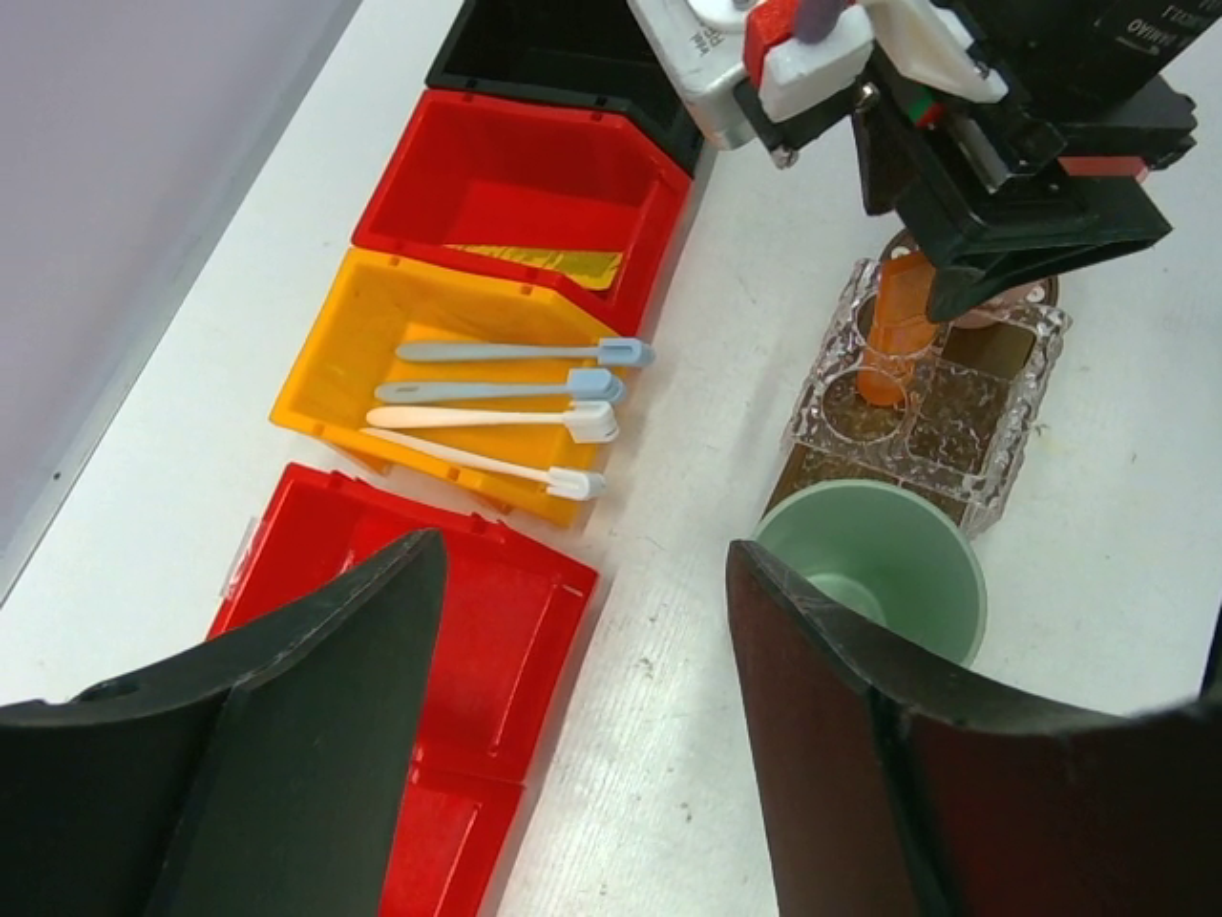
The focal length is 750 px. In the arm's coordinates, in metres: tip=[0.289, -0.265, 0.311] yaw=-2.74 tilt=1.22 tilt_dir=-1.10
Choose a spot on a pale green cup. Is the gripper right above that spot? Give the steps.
Pale green cup: at (879, 554)
Going straight down, the gripper lands at: (697, 666)
Gap right in the image ≈ 0.089 m
Gap up in the image ≈ 0.040 m
Image right, in the arm's axes = (cos(yaw), sin(yaw)) = (cos(-2.74), sin(-2.74)) = (-0.920, -0.391)
Image up, in the arm's axes = (-sin(yaw), cos(yaw)) = (0.391, -0.920)
Move = gap right · image right + gap up · image up = 0.089 · (-0.920, -0.391) + 0.040 · (0.391, -0.920) = (-0.066, -0.072) m
Goal = tip + move = (0.289, -0.265) + (-0.066, -0.072) = (0.223, -0.337) m
Length of the move = √((-0.066)² + (-0.072)²) = 0.098 m
Lined up (within 0.02 m)? 0.098 ≥ 0.02, so no
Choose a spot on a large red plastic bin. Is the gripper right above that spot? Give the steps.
Large red plastic bin: at (478, 631)
Going straight down, the gripper lands at: (697, 666)
Gap right in the image ≈ -0.131 m
Gap up in the image ≈ 0.020 m
Image right, in the arm's axes = (cos(yaw), sin(yaw)) = (cos(-2.74), sin(-2.74)) = (-0.920, -0.391)
Image up, in the arm's axes = (-sin(yaw), cos(yaw)) = (0.391, -0.920)
Move = gap right · image right + gap up · image up = -0.131 · (-0.920, -0.391) + 0.020 · (0.391, -0.920) = (0.128, 0.033) m
Goal = tip + move = (0.289, -0.265) + (0.128, 0.033) = (0.417, -0.232) m
Length of the move = √(0.128² + 0.033²) = 0.132 m
Lined up (within 0.02 m)? 0.132 ≥ 0.02, so no
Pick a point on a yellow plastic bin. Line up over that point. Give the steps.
Yellow plastic bin: at (306, 402)
Going straight down, the gripper lands at: (697, 666)
Gap right in the image ≈ -0.221 m
Gap up in the image ≈ 0.145 m
Image right, in the arm's axes = (cos(yaw), sin(yaw)) = (cos(-2.74), sin(-2.74)) = (-0.920, -0.391)
Image up, in the arm's axes = (-sin(yaw), cos(yaw)) = (0.391, -0.920)
Move = gap right · image right + gap up · image up = -0.221 · (-0.920, -0.391) + 0.145 · (0.391, -0.920) = (0.260, -0.047) m
Goal = tip + move = (0.289, -0.265) + (0.260, -0.047) = (0.549, -0.312) m
Length of the move = √(0.260² + (-0.047)²) = 0.264 m
Lined up already (within 0.02 m)? 0.264 ≥ 0.02, so no
